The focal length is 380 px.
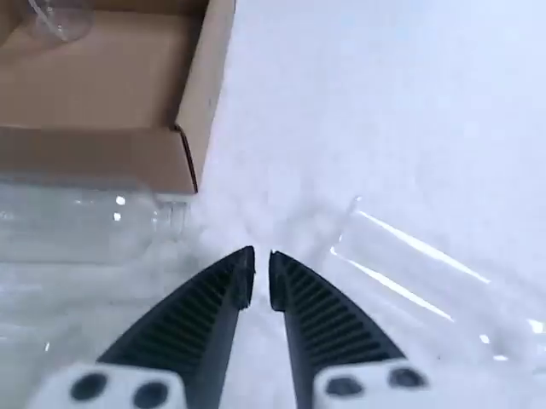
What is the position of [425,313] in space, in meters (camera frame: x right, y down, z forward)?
(0.073, 0.055, 0.195)

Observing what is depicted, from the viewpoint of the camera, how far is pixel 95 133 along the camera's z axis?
16.4cm

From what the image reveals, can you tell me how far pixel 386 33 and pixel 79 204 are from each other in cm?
25.2

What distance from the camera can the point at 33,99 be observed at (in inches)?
8.97

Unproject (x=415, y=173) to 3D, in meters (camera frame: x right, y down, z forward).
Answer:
(0.083, -0.019, 0.235)

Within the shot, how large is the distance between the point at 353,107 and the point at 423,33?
10.7 centimetres

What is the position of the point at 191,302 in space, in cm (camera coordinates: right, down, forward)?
(-2.4, 2.7, 10.4)

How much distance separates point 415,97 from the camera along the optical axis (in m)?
0.269

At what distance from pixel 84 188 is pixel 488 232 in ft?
0.737

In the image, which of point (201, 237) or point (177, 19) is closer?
point (201, 237)

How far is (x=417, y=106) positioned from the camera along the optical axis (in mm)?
264

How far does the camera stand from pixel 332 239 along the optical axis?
0.208 m

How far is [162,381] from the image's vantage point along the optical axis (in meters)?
0.074

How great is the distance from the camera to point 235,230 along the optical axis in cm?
20.2

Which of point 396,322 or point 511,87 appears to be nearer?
point 396,322

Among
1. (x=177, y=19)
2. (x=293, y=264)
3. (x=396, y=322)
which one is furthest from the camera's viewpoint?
(x=177, y=19)

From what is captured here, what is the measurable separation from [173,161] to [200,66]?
5.1 centimetres

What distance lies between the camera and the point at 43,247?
188 mm

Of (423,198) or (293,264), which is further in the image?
(423,198)

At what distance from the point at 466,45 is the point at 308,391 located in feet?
1.017

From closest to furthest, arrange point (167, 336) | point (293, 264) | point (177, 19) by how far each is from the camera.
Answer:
point (167, 336), point (293, 264), point (177, 19)

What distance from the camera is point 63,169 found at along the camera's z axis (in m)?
0.193

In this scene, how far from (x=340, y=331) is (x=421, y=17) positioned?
1.006ft
